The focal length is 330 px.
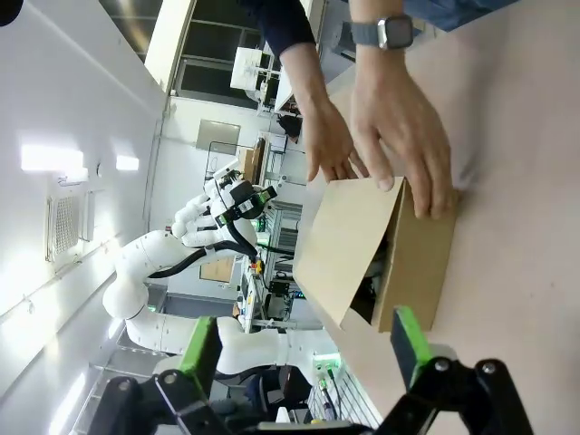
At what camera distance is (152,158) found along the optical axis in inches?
213.63

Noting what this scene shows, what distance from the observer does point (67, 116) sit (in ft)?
7.316

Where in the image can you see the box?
(381, 254)

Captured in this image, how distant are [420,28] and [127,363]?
4.811 meters

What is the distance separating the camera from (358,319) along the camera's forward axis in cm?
58.9

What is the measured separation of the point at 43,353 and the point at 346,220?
2.977 metres

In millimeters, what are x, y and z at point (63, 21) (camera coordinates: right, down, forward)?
(-1686, -1502, 1671)

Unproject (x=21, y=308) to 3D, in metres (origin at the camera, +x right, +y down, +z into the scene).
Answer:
(-1.964, 0.619, 1.751)

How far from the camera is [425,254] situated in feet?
1.185

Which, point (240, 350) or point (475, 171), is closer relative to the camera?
point (475, 171)

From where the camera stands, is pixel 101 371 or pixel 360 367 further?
pixel 101 371

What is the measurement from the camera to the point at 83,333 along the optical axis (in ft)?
9.807

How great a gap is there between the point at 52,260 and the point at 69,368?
126.2 centimetres

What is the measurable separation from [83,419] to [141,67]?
434.0 cm

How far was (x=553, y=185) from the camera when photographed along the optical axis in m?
0.229

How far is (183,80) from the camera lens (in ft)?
17.688

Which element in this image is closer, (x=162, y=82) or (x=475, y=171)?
(x=475, y=171)

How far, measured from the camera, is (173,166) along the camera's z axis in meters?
5.720
